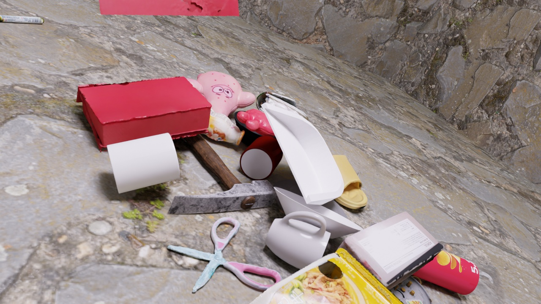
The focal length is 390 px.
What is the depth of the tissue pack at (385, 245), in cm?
63.6
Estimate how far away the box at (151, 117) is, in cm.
82.9
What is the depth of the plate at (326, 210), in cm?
69.2
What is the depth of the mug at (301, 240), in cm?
60.7
